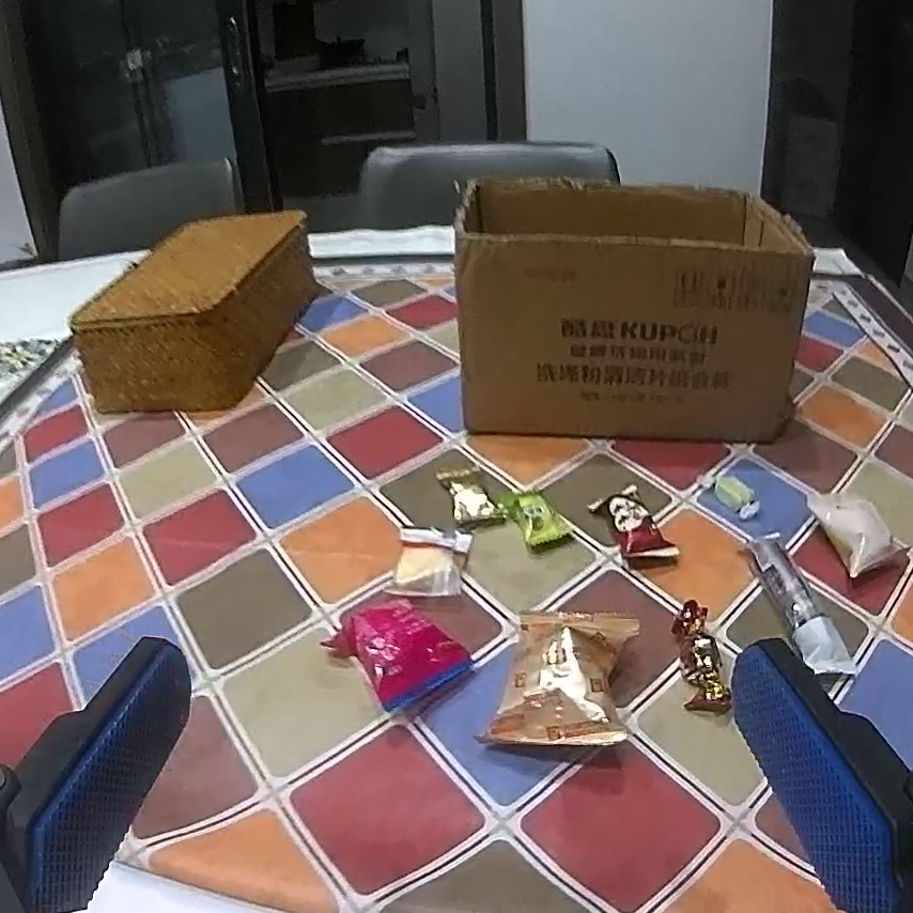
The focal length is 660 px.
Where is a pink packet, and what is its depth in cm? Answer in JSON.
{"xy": [400, 650], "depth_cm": 29.4}
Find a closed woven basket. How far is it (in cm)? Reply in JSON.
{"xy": [197, 308], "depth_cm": 47.2}
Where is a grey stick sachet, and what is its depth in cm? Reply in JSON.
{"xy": [795, 602], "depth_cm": 31.6}
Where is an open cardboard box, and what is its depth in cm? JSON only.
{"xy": [630, 313], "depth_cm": 39.7}
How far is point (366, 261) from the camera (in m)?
0.783
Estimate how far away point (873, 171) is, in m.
2.606
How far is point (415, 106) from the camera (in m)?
1.654
